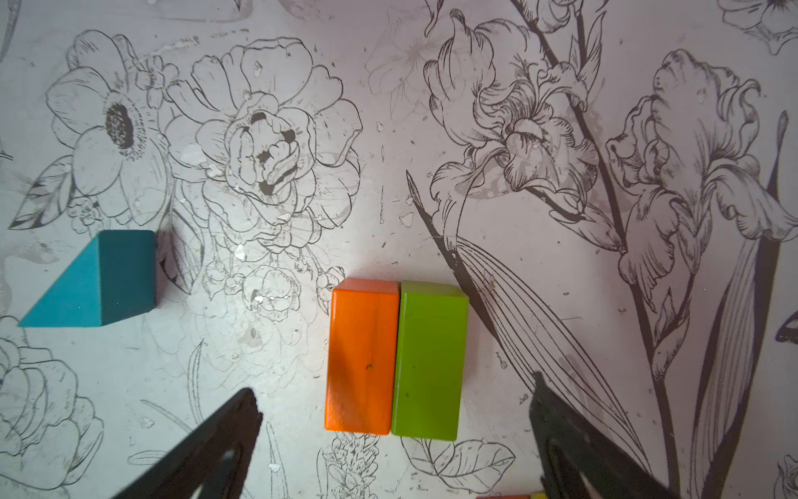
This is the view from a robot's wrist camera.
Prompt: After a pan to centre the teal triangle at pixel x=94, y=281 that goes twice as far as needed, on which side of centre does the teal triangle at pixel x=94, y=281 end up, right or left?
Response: Right

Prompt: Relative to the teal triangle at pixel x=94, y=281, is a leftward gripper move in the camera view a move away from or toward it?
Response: Toward

